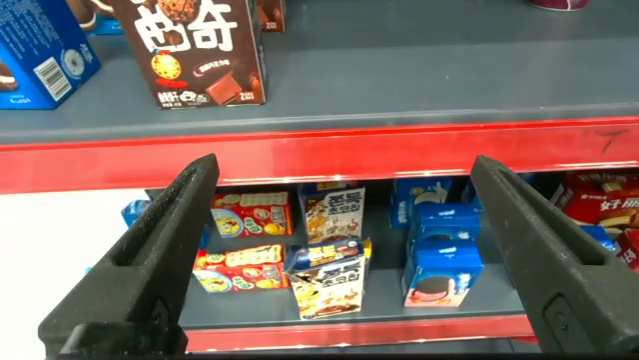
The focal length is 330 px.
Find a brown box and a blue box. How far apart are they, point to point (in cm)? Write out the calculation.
Brown box: at (194, 36), depth ≈ 21.9 cm
Blue box: at (444, 264), depth ≈ 46.0 cm
Difference in the image plane ≈ 33.8 cm
Depth difference = 46.0 - 21.9 = 24.1 cm
Straight-line distance = √(difference in the image plane² + depth difference²) = √(33.8² + 24.1²) = 41.5 cm
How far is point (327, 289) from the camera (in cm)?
47.1
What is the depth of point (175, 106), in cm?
25.5
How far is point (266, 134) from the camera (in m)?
0.243
